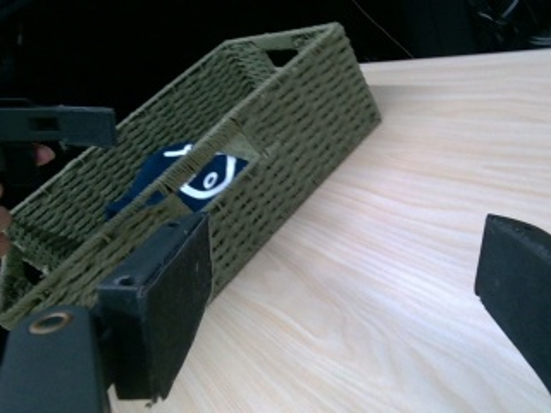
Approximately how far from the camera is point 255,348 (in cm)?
29.5

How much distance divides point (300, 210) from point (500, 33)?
1420mm

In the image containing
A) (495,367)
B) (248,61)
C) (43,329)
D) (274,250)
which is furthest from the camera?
(248,61)

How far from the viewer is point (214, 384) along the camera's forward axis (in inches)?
11.50

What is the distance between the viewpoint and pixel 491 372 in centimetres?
19.6

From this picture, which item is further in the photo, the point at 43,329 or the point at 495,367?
the point at 495,367

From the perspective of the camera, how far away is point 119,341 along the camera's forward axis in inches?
2.63

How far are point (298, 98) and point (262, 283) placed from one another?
0.178 metres

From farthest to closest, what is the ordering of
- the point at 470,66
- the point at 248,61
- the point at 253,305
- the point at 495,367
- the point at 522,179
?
the point at 248,61 > the point at 470,66 > the point at 253,305 > the point at 522,179 > the point at 495,367

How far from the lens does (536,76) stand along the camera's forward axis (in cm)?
34.3

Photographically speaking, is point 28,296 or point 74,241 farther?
point 74,241

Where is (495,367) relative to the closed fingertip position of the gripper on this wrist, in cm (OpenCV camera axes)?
(10.3, 8.3, 8.6)

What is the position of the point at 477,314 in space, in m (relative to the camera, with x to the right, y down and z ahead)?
(0.125, 0.067, 0.221)

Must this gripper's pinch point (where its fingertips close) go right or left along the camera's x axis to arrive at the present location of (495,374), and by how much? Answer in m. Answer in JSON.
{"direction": "right", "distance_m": 0.101}

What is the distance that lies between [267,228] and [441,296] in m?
0.182

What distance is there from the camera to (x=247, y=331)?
31.2cm

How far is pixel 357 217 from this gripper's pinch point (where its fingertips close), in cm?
23.3

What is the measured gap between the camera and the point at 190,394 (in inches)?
11.74

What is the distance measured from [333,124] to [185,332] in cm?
33.8

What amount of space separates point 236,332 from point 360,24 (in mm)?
1426

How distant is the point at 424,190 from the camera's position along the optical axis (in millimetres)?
317

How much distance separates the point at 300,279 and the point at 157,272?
0.260 meters

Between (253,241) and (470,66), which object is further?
(470,66)

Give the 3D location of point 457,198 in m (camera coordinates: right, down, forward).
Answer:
(0.147, -0.006, 0.291)

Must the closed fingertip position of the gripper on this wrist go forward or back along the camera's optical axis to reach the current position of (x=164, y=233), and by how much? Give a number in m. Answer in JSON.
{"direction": "back", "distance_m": 0.026}

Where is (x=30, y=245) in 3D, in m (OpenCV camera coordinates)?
(-0.283, 0.045, 0.457)

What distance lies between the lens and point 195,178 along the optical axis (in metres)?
0.438
